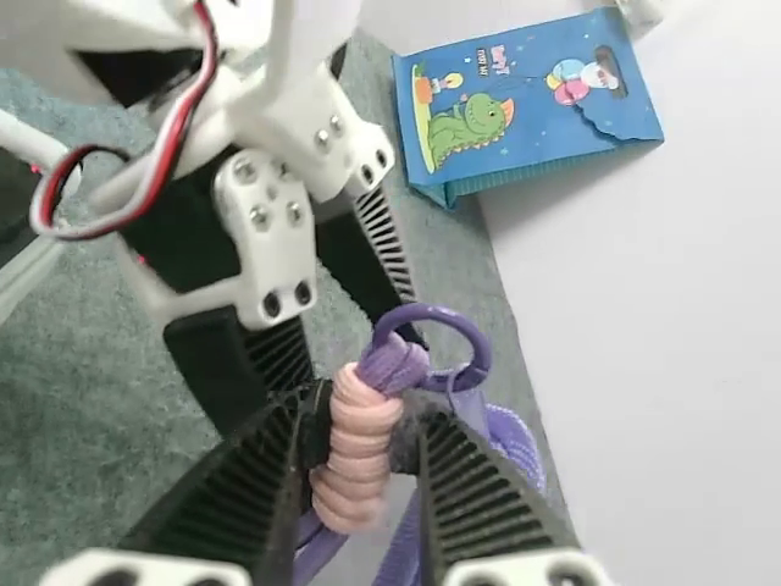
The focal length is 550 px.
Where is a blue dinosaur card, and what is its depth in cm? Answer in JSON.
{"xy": [508, 106], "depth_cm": 61.4}
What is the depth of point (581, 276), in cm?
60.1
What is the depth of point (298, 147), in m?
0.124
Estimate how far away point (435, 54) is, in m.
0.667
